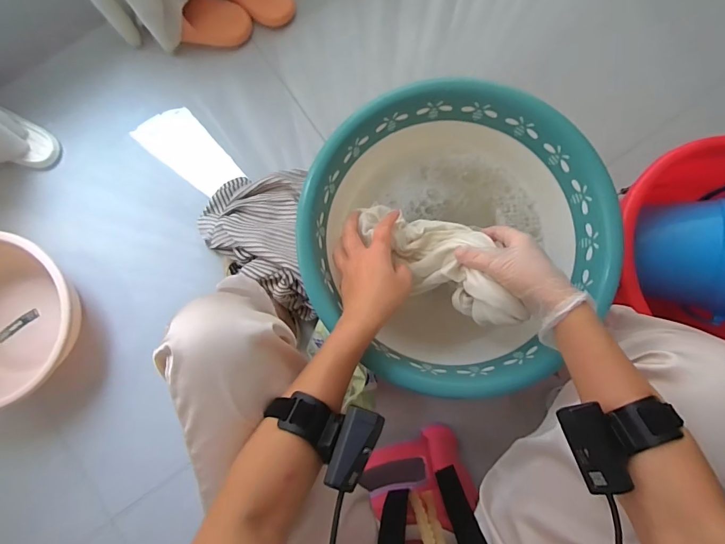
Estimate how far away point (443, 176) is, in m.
0.460
